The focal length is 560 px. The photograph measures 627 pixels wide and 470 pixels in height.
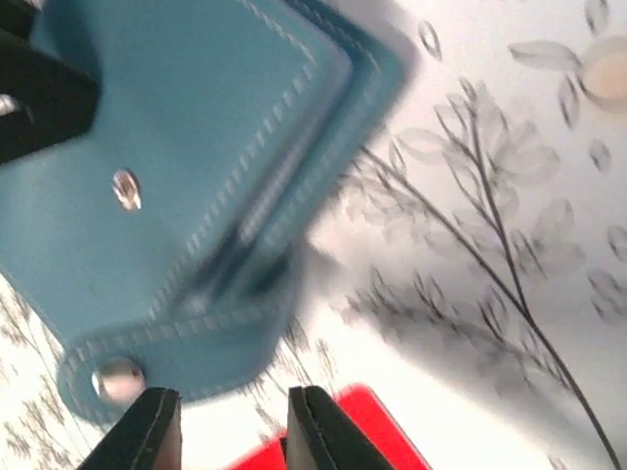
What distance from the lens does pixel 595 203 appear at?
0.09m

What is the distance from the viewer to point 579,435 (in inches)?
3.90

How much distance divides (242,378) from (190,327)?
17 millimetres

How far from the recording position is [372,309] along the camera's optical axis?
0.371 feet

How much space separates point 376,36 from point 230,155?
0.111ft

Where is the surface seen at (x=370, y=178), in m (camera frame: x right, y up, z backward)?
(0.010, 0.011, -0.108)

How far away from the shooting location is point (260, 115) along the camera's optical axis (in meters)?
0.10

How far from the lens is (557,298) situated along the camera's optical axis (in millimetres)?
96

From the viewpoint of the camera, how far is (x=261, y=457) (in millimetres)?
135

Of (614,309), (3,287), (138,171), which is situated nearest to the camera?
(614,309)

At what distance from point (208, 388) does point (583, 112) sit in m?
0.08

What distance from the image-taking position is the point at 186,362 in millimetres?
107

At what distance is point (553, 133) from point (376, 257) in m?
0.04

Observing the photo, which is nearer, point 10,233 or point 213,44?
point 213,44

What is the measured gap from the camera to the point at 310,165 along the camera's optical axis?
0.10 m

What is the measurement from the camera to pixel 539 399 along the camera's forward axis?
10.1 centimetres

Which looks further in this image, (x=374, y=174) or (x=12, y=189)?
(x=12, y=189)

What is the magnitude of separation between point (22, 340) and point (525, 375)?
6.39 inches

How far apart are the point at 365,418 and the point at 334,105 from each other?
0.213 ft

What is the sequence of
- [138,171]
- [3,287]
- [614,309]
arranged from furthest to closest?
[3,287], [138,171], [614,309]

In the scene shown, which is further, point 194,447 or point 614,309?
point 194,447

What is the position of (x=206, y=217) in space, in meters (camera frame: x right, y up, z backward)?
(-0.021, 0.003, -0.107)

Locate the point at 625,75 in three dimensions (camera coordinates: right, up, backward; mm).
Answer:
(44, 23, -86)
